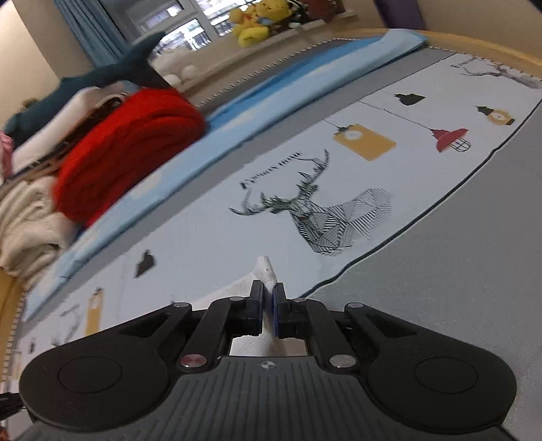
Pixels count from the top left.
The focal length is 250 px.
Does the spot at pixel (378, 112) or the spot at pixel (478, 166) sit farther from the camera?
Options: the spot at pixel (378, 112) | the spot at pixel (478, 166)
the spot at pixel (378, 112)
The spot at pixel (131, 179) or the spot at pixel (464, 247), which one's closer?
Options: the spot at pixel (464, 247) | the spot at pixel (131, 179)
the spot at pixel (464, 247)
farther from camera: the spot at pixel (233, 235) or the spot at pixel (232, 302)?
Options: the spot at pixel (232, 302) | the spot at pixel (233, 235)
the spot at pixel (233, 235)
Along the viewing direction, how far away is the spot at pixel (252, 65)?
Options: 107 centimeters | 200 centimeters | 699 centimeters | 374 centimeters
107 centimeters
